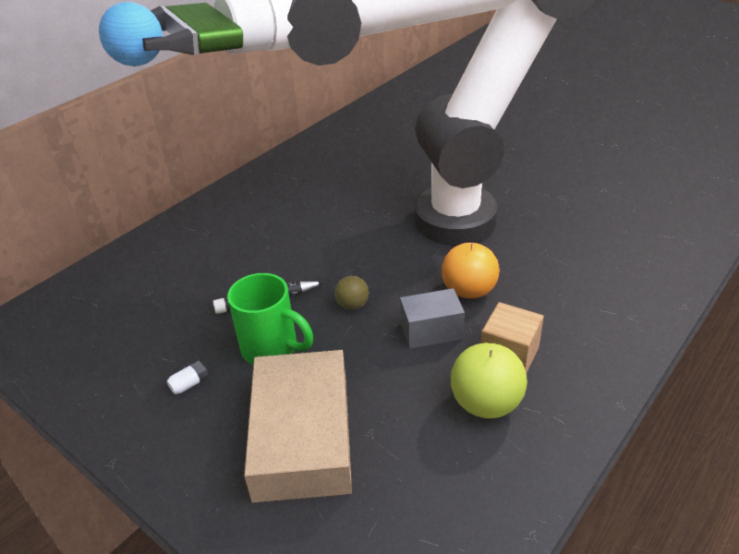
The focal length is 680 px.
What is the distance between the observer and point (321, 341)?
0.82 meters

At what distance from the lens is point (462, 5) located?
0.79 meters

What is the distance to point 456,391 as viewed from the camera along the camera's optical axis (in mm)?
701

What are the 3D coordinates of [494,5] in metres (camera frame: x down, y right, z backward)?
(-0.319, 0.147, -0.799)

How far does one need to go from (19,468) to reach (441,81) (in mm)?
1051

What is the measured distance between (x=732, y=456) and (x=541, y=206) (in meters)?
0.90

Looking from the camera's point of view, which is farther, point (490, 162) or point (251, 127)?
point (251, 127)

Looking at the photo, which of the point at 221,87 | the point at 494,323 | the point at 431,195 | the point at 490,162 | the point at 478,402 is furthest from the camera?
the point at 221,87

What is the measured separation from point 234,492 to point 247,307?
0.742 feet

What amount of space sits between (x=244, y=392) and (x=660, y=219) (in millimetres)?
635

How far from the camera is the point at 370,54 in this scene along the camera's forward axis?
1.47m

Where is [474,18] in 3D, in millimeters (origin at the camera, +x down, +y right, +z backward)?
(-661, 267, -1737)

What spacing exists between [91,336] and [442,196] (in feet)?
1.61

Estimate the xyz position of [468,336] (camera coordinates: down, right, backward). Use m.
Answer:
(0.071, 0.119, -0.817)

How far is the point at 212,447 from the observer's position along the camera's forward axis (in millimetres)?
711

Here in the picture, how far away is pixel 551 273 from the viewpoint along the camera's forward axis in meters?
0.90

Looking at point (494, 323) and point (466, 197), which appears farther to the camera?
point (466, 197)

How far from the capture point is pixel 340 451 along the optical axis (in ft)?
2.11

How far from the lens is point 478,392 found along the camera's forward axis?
0.68 m

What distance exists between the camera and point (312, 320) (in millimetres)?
852

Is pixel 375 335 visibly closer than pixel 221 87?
Yes

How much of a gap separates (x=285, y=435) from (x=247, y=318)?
0.489ft

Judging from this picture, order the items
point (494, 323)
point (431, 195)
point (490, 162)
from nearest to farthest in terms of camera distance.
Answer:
point (494, 323)
point (490, 162)
point (431, 195)
